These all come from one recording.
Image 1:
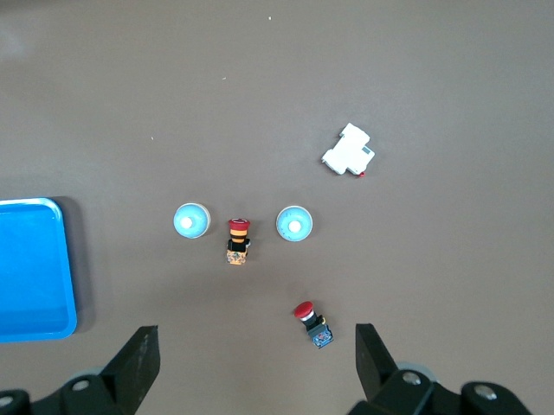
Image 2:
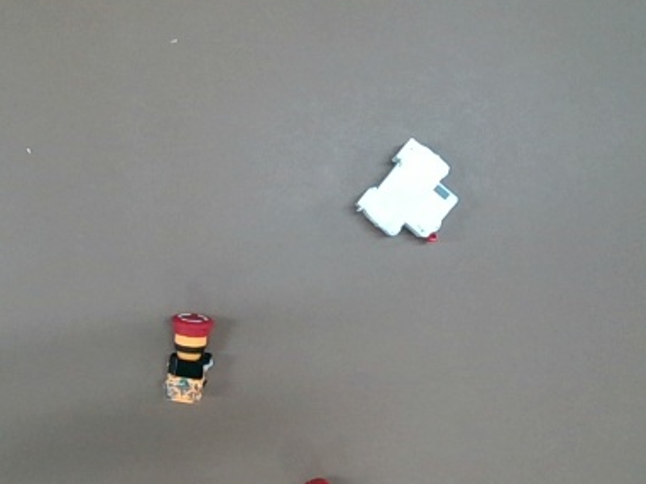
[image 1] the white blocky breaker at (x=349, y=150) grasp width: 0.063 m
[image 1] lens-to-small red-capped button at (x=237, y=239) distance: 0.586 m
